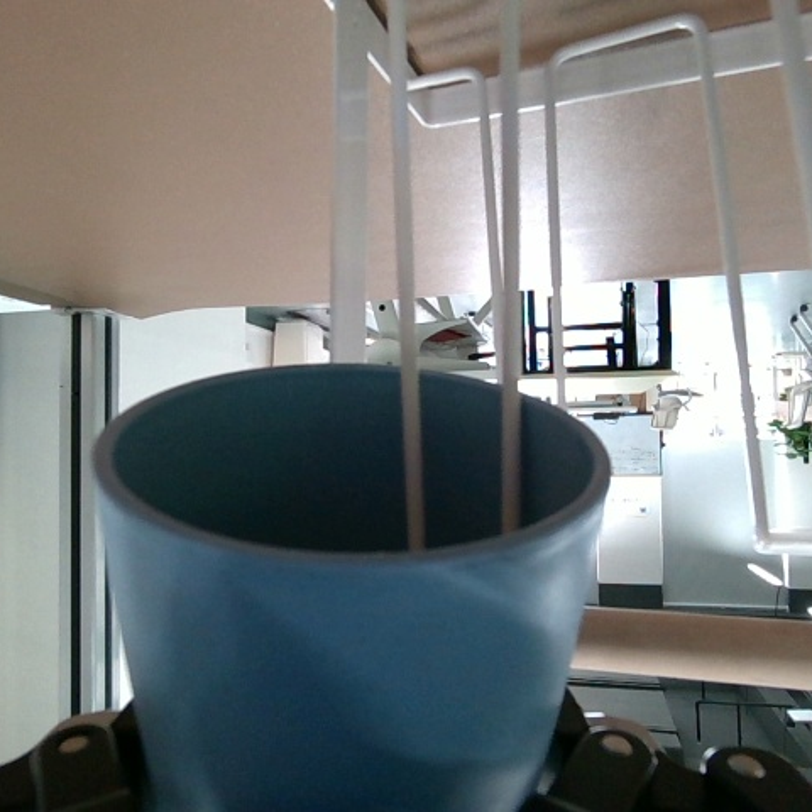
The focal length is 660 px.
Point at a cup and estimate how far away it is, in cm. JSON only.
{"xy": [352, 643], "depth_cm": 7.3}
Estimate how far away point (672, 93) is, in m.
0.23
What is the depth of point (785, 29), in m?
0.18
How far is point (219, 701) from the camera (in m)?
0.08
